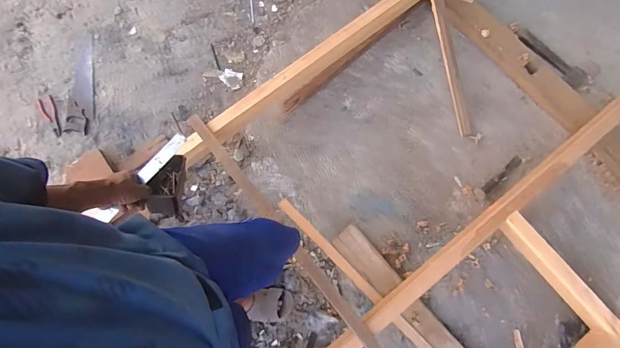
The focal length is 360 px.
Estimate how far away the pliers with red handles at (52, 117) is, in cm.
139.7
